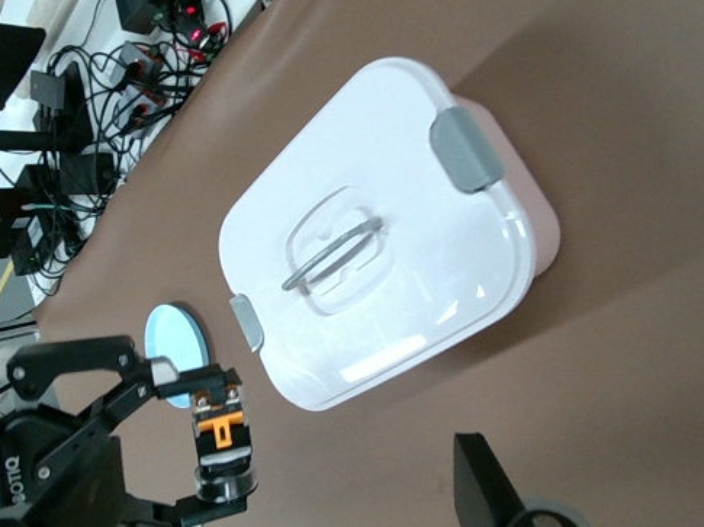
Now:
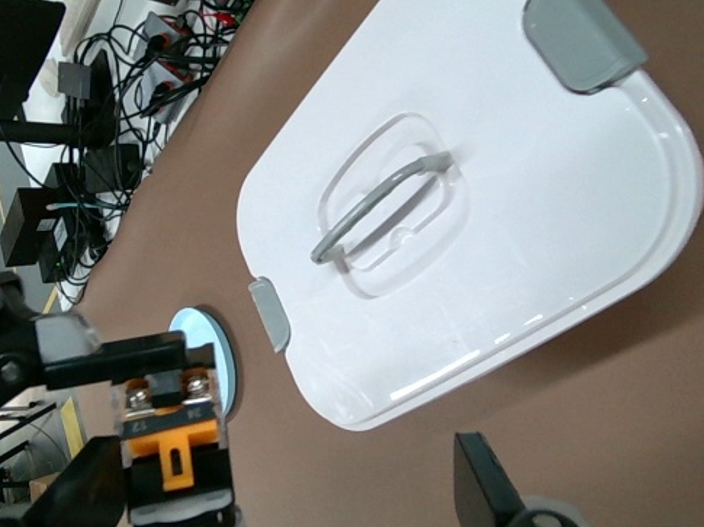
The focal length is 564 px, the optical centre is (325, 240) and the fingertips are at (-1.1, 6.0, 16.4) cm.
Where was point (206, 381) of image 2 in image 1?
[236, 391]
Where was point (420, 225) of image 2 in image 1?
[361, 266]
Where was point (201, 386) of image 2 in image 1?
[234, 394]
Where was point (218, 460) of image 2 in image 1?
[243, 432]
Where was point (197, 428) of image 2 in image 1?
[233, 416]
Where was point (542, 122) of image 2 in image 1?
[441, 207]
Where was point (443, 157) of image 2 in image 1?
[376, 220]
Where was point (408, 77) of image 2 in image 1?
[352, 160]
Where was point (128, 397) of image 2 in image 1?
[197, 401]
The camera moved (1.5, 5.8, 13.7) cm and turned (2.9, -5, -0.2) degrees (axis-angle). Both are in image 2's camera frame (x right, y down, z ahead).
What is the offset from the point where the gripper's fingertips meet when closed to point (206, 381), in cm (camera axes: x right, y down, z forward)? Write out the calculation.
Same point in image 1: (236, 391)
Lens distortion: small
Corrected for the turn = (236, 391) rotated by (-2.9, 5, 0.2) degrees = (284, 420)
Parallax in x = 284 - 206 = 78 px
Pixels from centre = 284 - 325 = -41 px
Depth = (focal length * move right - pixels from centre * move ahead) / parallax = (564 * 1.5 - (-41) * 13.7) / 78 = (846 - (-561.7)) / 78 = 1407.7 / 78 = 18.0 cm
Right of the camera = (x - centre x) * depth / focal length = (206 - 325) * 18.0 / 564 = -3.8 cm
Down from the camera = (y - centre y) * depth / focal length = (381 - 240) * 18.0 / 564 = 4.5 cm
Offset = (right, down, depth) - fingertips = (-3.8, 4.5, 18.0) - (-1.1, 6.0, 16.4) = (-2.7, -1.5, 1.6) cm
Between the fingers? no
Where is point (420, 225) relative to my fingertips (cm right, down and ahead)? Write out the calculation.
Same point in image 1: (361, 266)
Lens distortion: small
Corrected for the turn = (361, 266) rotated by (-2.9, 5, 0.2) degrees = (411, 295)
Parallax in y = 295 - 225 = 70 px
Pixels from centre = 295 - 240 = 55 px
Depth = (focal length * move down - pixels from centre * move ahead) / parallax = (564 * 5.8 - 55 * 13.7) / 70 = (3271.2 - 753.5) / 70 = 2517.7 / 70 = 36.0 cm
Right of the camera = (x - centre x) * depth / focal length = (420 - 325) * 36.0 / 564 = 6.1 cm
Down from the camera = (y - centre y) * depth / focal length = (225 - 240) * 36.0 / 564 = -1.0 cm
Offset = (right, down, depth) - fingertips = (6.1, -1.0, 36.0) - (-1.1, 6.0, 16.4) = (7.2, -7.0, 19.6) cm
Between the fingers? no
